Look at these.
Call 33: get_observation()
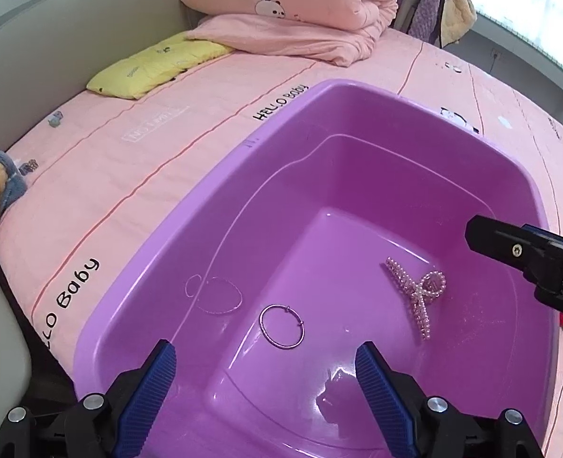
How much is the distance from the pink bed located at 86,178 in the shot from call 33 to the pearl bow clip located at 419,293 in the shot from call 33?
Looks like 54.5 cm.

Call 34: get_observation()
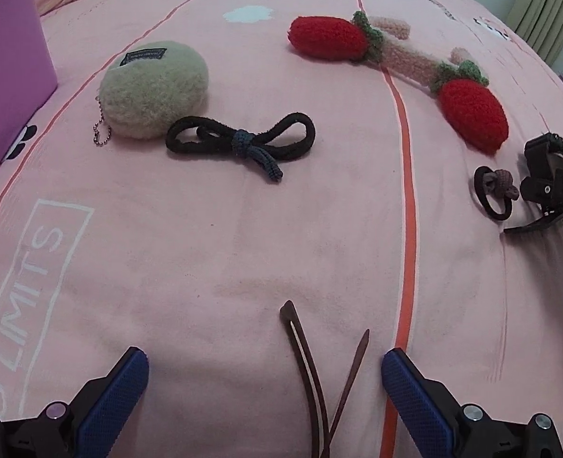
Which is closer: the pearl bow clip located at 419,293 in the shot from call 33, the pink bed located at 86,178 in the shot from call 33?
Pretty sure it's the pearl bow clip.

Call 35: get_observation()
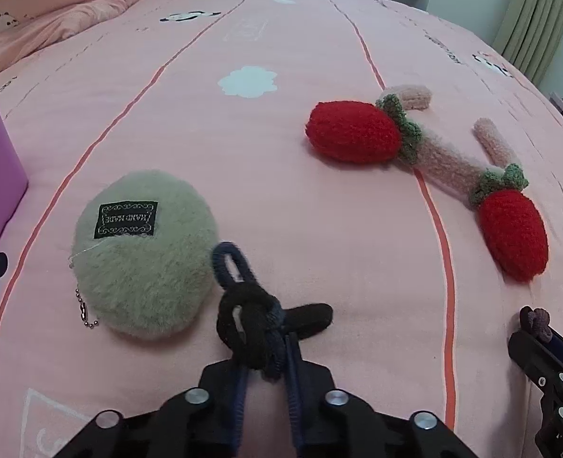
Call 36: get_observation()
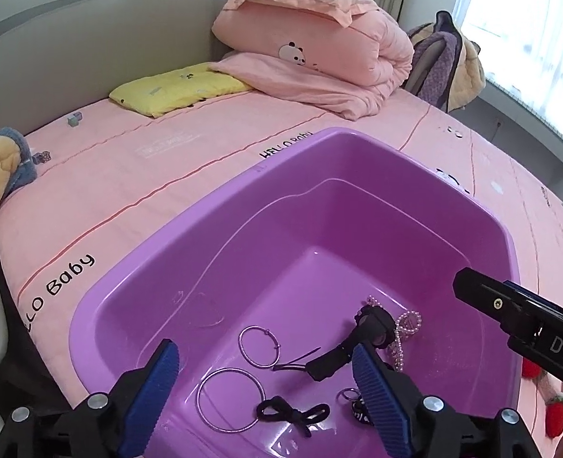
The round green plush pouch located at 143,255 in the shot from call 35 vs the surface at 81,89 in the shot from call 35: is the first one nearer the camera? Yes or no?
yes

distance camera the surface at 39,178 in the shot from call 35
Estimated at 16.8 cm.

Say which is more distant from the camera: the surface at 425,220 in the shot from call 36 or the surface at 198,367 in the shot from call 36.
The surface at 425,220 in the shot from call 36, I'd say.

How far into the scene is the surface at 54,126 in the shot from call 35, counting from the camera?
Around 21.3 cm.

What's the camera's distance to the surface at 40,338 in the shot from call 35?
Around 10.0 cm.

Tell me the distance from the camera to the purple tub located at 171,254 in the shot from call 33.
Around 14.4 cm.

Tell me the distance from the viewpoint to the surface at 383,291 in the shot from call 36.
Approximately 39.4 cm.

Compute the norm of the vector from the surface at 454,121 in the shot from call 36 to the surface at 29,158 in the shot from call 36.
I'd say 166.8 cm.

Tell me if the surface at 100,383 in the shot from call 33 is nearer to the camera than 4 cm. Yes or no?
no

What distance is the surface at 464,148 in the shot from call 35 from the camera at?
23.2 cm or so.

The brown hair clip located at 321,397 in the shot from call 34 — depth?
9.2 cm or so.

